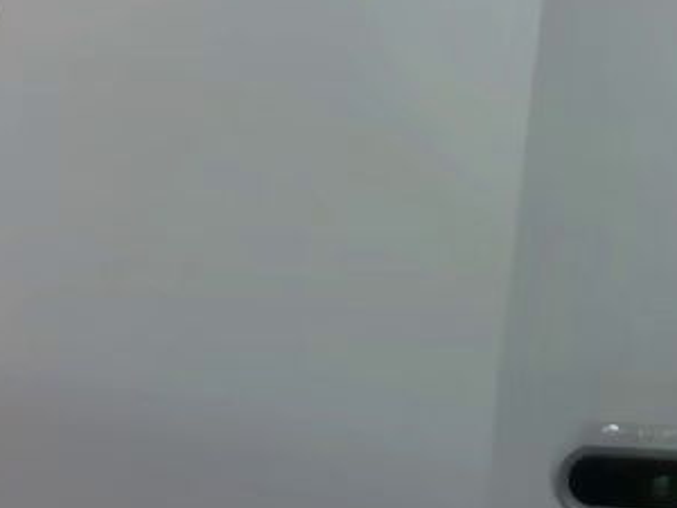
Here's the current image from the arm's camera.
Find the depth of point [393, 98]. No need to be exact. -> 0.85 m
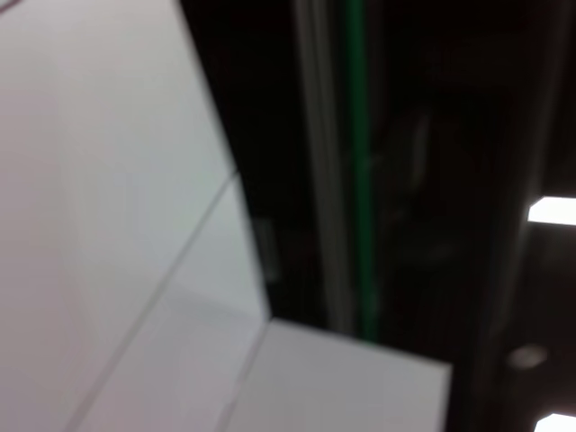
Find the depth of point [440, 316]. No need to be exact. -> 4.10 m
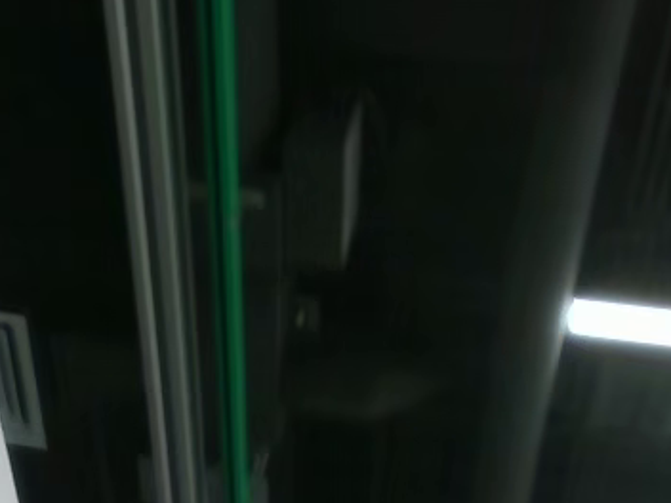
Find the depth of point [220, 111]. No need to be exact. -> 2.76 m
